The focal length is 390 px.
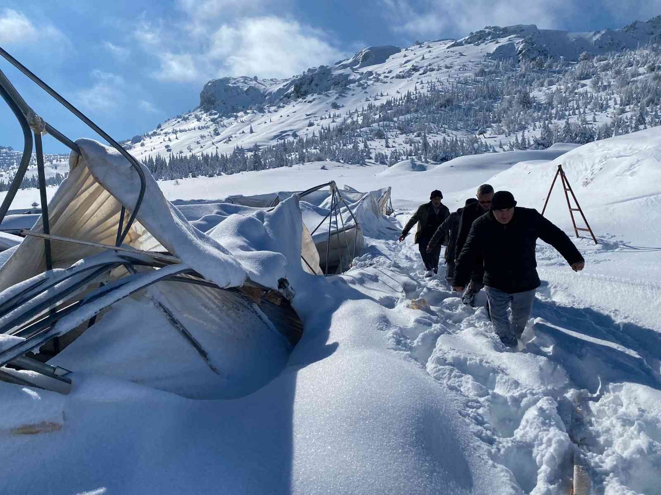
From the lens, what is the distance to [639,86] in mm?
78438

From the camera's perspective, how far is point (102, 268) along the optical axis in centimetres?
245

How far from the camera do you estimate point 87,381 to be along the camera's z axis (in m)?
1.95

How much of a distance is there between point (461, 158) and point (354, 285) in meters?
40.8

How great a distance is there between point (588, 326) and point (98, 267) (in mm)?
4219

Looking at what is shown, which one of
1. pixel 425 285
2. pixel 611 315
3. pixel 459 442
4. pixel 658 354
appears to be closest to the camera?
pixel 459 442

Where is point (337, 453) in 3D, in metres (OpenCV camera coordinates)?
(0.03, 1.00, 1.87)

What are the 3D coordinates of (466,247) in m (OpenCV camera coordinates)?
(1.29, 0.00, 3.66)

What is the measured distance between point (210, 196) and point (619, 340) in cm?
3010

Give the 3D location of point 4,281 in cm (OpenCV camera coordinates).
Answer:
(-207, 21, 244)

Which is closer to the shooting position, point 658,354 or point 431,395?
point 431,395

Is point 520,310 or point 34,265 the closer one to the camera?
point 34,265

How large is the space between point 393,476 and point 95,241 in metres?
2.69

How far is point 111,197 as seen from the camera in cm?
280

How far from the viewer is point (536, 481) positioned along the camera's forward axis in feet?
6.47

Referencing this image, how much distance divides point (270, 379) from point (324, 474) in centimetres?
126

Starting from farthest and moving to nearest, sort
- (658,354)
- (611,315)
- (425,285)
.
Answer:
(425,285)
(611,315)
(658,354)

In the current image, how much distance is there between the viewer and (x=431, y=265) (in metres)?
6.14

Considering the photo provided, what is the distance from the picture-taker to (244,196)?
541 inches

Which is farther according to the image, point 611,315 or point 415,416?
point 611,315

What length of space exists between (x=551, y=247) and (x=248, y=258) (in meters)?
5.85

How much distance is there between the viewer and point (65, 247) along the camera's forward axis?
286 centimetres

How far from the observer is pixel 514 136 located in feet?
242
